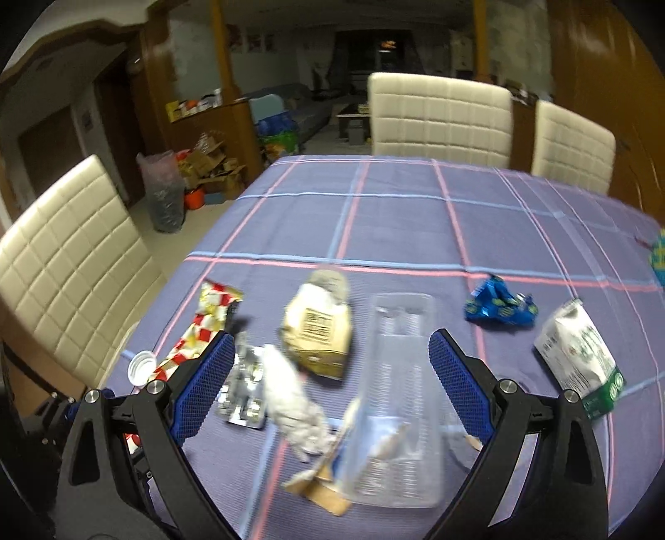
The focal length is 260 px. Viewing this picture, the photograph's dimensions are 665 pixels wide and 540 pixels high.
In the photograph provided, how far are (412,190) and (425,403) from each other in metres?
0.337

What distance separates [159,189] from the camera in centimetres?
173.4

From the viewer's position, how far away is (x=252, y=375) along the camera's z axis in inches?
7.37

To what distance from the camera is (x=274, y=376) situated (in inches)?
6.10

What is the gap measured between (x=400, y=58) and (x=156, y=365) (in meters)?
6.152

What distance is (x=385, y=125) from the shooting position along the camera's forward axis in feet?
1.829

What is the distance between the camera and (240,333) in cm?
22.6

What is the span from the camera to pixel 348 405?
0.559ft

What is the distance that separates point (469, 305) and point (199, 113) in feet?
8.303

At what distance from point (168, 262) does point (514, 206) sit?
1.971m

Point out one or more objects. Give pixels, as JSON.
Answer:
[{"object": "clear plastic tray", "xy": [398, 398]}]

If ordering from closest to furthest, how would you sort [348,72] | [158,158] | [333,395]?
[333,395], [158,158], [348,72]

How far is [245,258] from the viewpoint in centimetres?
30.9

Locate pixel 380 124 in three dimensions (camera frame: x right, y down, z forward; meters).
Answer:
(0.119, -0.351, 0.557)

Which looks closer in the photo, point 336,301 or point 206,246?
point 336,301

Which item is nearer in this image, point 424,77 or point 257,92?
point 424,77

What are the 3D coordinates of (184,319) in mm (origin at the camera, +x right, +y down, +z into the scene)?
(-161, 58, 243)

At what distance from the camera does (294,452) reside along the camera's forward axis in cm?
14.5
